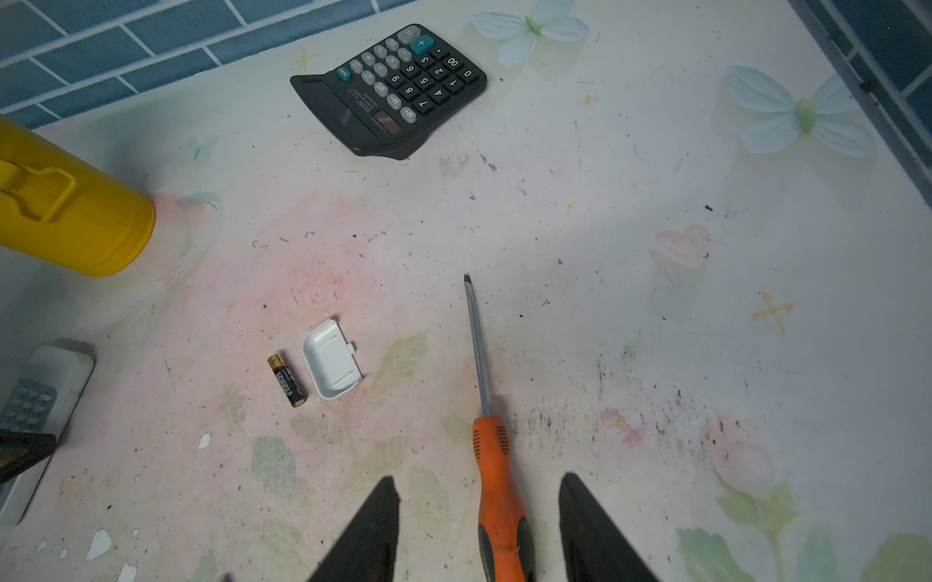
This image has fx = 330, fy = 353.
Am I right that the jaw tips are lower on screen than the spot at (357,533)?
No.

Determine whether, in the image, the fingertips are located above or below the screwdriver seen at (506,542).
The fingertips appear above the screwdriver seen at (506,542) in the image.

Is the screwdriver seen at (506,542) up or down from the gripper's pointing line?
Shift down.

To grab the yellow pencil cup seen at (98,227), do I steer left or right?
Confirmed: left.

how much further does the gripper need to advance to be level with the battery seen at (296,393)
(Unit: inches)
Something like 5.2 in.

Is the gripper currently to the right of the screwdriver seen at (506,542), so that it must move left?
no

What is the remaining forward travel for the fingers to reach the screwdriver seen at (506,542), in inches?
1.7 in along the approach axis.

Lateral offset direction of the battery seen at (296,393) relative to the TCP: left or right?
Looks like left.

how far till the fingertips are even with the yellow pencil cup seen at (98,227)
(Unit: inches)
Approximately 9.2 in.

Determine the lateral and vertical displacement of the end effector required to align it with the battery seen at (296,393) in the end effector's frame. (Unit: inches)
It's 5.2 in left and 3.1 in down.

